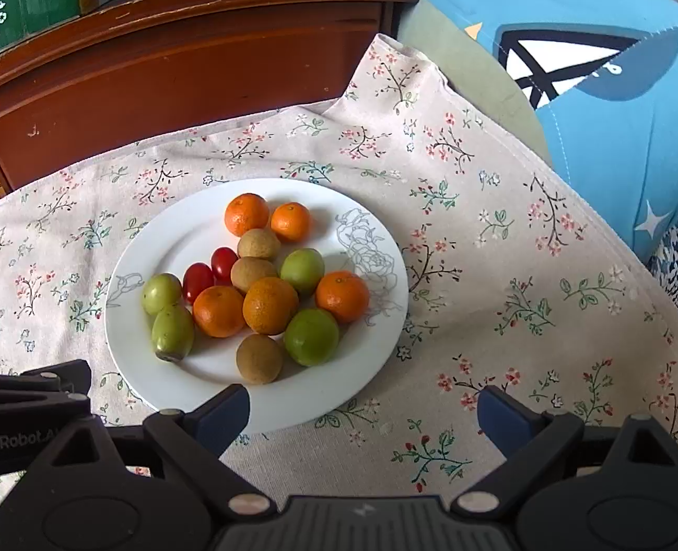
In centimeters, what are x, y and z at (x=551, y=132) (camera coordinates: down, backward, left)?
(-9.1, -20.4, -13.0)

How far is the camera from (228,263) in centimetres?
24.8

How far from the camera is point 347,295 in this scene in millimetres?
222

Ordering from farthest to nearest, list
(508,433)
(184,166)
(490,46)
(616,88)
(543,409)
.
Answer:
(184,166) → (490,46) → (543,409) → (616,88) → (508,433)

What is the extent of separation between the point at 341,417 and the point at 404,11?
15.14 inches

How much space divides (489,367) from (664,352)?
0.12m

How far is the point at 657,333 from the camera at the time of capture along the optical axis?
17.2 centimetres

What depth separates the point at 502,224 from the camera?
0.27 meters

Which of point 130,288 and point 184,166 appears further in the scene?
point 184,166

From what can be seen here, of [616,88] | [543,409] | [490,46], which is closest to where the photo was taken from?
[616,88]

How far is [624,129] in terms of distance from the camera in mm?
157

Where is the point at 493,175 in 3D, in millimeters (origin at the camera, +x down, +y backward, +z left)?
(-75, -265, -113)

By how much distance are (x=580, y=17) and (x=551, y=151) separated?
9.1 cm

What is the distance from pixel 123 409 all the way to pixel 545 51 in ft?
1.12

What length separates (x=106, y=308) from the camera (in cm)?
22.4

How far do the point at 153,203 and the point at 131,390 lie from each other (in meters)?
0.17

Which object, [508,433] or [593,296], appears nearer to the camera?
[508,433]

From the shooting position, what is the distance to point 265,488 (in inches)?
6.96

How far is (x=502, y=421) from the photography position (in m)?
0.10

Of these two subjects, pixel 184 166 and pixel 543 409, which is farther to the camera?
pixel 184 166

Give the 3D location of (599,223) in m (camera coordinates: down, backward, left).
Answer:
(-0.033, -0.191, -0.152)

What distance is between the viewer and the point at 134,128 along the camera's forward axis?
1.109ft

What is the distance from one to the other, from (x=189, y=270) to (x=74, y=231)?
154 millimetres
